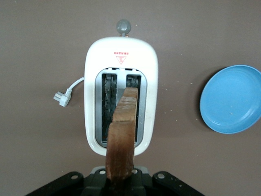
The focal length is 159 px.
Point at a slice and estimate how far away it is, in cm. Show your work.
Location: (123, 135)
Opposite edges: (108, 134), (134, 135)
Size in pixels = sqrt((134 - 108)^2 + (135 - 134)^2) = 26 px
Physical size ≈ 2.0 cm
Depth = focal length * physical size / size in pixels = 159 * 2.0 / 26 = 12.2 cm
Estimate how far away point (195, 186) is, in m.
0.529
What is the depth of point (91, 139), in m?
0.288
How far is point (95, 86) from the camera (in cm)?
26.5
